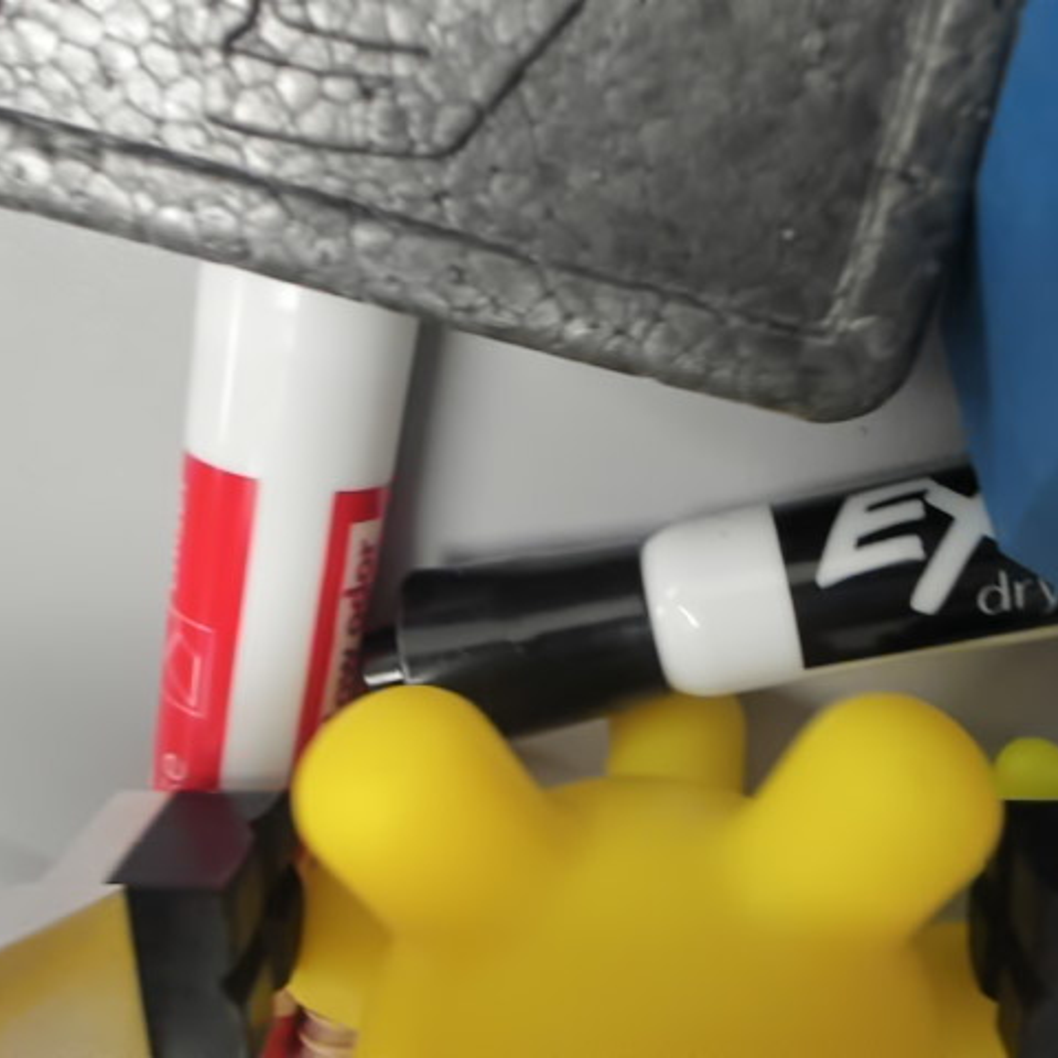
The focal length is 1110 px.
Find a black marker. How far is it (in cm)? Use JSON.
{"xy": [754, 596], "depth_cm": 9.9}
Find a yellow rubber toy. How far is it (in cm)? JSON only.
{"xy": [638, 913], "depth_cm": 9.2}
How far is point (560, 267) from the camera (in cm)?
8.2
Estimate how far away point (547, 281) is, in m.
0.082
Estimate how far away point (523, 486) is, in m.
0.111
